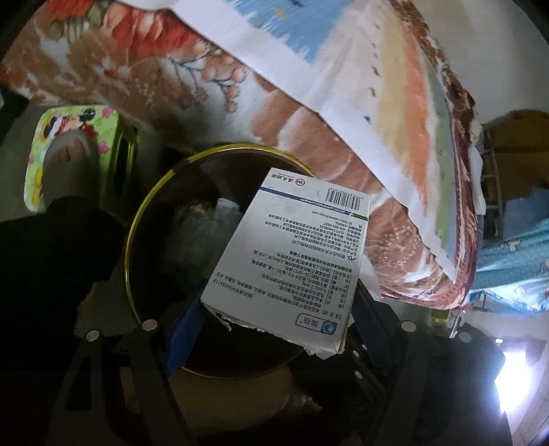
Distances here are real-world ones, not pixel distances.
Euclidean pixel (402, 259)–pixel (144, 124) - 49cm
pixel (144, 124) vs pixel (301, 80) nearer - pixel (301, 80)
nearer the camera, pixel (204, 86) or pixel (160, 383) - pixel (160, 383)
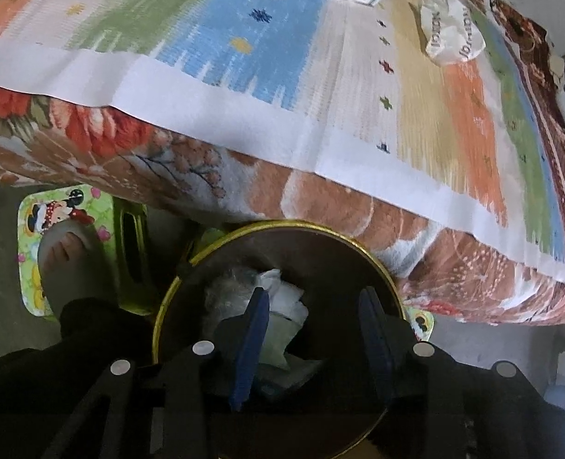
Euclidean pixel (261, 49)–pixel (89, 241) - 37cm
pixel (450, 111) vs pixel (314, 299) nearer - pixel (450, 111)
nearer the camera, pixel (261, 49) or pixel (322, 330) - pixel (261, 49)
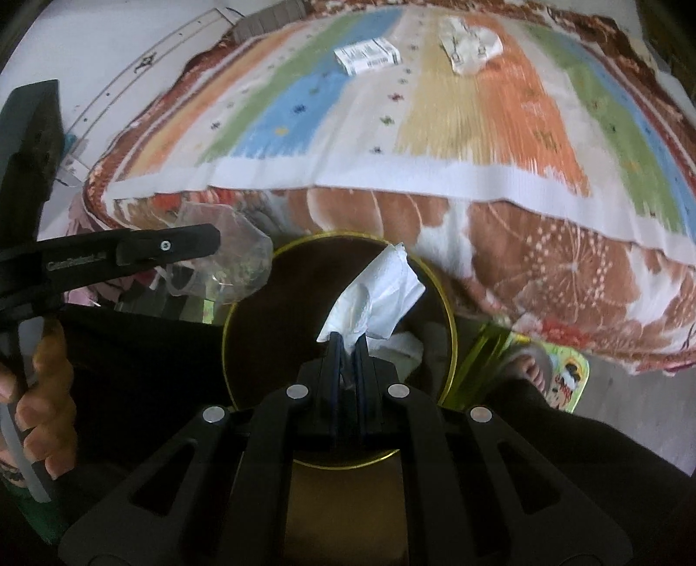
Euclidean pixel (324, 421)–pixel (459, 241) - 21cm
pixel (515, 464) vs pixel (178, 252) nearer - pixel (515, 464)
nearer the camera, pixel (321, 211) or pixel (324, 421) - pixel (324, 421)
